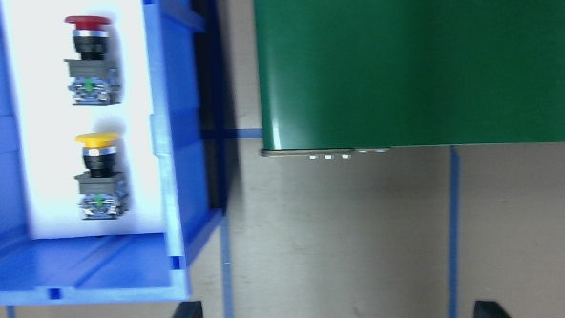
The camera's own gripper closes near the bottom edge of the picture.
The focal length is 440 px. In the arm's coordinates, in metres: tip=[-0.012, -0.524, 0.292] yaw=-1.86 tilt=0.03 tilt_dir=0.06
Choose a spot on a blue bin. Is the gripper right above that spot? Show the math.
Blue bin: pixel (113, 267)
Spot straight below the gripper: (325, 182)
Offset right in the image ≈ -0.178 m
Offset up in the image ≈ -0.053 m
Image right, in the arm's axes = (cos(yaw), sin(yaw)) = (cos(-1.86), sin(-1.86)) = (-0.285, -0.958)
Image up, in the arm's axes = (-sin(yaw), cos(yaw)) = (0.958, -0.285)
Move = offset right × image right + offset up × image up = -0.178 × (-0.285, -0.958) + (-0.053) × (0.958, -0.285) = (0.000, 0.186) m
Goal = tip + move = (-0.012, -0.524) + (0.000, 0.186) = (-0.012, -0.338) m
Length of the move = √(0.000² + 0.186²) = 0.186 m
Lined up (within 0.02 m)? 0.186 ≥ 0.02, so no
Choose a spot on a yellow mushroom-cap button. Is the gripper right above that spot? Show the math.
Yellow mushroom-cap button: pixel (100, 139)
Spot straight below the gripper: (325, 182)
Offset right in the image ≈ -0.204 m
Offset up in the image ≈ 0.051 m
Image right, in the arm's axes = (cos(yaw), sin(yaw)) = (cos(-1.86), sin(-1.86)) = (-0.285, -0.958)
Image up, in the arm's axes = (-sin(yaw), cos(yaw)) = (0.958, -0.285)
Move = offset right × image right + offset up × image up = -0.204 × (-0.285, -0.958) + 0.051 × (0.958, -0.285) = (0.107, 0.181) m
Goal = tip + move = (-0.012, -0.524) + (0.107, 0.181) = (0.095, -0.343) m
Length of the move = √(0.107² + 0.181²) = 0.210 m
Lined up (within 0.02 m)? 0.210 ≥ 0.02, so no
